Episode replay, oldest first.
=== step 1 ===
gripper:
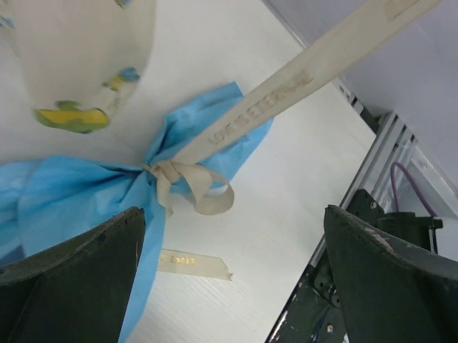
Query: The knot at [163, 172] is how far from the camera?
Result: 332 mm
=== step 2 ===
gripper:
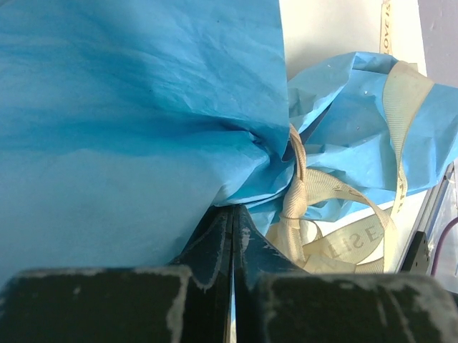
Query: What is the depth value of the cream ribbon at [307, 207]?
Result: 162 mm
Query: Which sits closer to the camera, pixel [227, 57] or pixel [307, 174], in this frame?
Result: Pixel [227, 57]
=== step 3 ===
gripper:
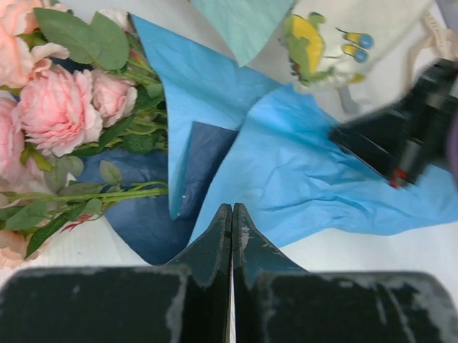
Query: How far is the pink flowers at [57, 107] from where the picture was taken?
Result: 239 mm
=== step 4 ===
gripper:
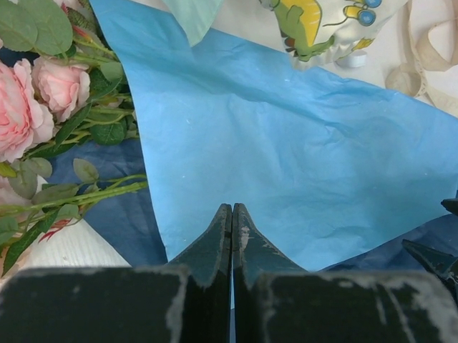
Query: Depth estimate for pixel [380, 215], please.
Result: 332 mm
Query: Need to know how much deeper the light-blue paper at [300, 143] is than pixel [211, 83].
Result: 45 mm
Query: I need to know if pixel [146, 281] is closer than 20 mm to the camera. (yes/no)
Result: No
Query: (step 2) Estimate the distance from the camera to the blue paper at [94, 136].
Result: 111 mm
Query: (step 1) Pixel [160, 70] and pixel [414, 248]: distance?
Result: 396 mm
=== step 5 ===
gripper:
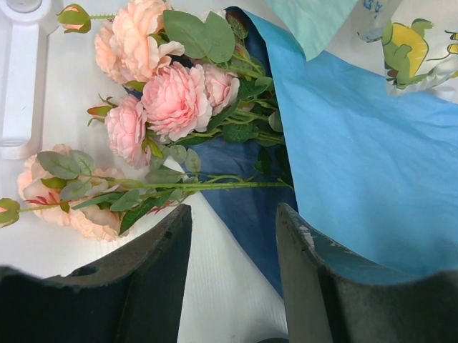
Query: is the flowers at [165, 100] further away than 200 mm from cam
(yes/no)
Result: Yes
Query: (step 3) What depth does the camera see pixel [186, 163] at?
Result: 295 mm
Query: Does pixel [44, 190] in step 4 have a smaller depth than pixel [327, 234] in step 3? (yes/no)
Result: Yes
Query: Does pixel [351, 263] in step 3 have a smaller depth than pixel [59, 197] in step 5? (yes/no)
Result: No
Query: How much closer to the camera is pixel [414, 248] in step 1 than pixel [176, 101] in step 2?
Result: 35 mm
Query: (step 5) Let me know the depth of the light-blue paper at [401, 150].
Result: 360 mm
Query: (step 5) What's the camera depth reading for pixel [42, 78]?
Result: 359 mm
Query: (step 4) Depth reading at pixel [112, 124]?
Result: 285 mm
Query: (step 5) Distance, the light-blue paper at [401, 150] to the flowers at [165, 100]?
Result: 276 mm
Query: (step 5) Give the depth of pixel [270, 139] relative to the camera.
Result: 365 mm
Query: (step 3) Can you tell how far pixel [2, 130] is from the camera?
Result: 257 mm
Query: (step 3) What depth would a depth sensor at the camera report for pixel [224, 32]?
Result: 314 mm
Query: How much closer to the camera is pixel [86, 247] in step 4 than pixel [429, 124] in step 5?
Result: 74 mm
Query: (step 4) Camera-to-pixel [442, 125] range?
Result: 373 mm
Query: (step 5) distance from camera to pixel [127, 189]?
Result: 321 mm
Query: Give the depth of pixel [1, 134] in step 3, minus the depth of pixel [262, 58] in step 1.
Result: -247 mm
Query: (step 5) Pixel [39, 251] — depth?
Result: 327 mm
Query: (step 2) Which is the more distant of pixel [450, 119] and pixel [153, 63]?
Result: Pixel [450, 119]
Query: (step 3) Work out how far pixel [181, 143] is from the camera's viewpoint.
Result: 293 mm
